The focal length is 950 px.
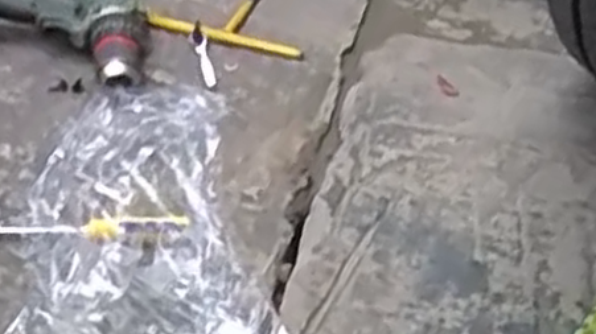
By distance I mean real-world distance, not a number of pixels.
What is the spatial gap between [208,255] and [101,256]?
7.7 cm

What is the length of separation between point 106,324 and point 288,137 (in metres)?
0.273

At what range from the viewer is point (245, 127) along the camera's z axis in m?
0.906

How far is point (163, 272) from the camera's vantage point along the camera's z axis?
0.738 metres

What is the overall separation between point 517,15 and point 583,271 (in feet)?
1.400

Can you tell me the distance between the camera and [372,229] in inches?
31.57

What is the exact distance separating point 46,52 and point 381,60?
33.7cm

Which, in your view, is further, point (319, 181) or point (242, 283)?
point (319, 181)

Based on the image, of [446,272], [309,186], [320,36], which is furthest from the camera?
[320,36]

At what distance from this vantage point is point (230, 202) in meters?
0.820

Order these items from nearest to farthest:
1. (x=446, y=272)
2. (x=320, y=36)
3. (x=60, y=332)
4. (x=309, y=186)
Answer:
(x=60, y=332) → (x=446, y=272) → (x=309, y=186) → (x=320, y=36)

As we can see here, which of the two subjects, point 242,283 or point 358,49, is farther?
point 358,49

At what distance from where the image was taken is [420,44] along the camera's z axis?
105.5 cm

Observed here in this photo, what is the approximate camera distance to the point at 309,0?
110.7 centimetres

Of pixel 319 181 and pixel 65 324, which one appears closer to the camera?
pixel 65 324

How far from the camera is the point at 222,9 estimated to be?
1067 millimetres

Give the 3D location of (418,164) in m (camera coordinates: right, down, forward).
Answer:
(0.111, -0.002, 0.871)

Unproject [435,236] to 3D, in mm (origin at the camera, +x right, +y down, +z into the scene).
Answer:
(116, 59, 794)

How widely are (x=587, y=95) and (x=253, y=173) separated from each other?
14.25 inches

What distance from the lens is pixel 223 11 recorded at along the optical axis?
3.498 ft

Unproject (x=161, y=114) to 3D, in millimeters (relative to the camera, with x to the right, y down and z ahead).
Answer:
(-120, -48, 870)

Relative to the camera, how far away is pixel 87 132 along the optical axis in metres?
0.857

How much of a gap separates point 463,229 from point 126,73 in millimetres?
346
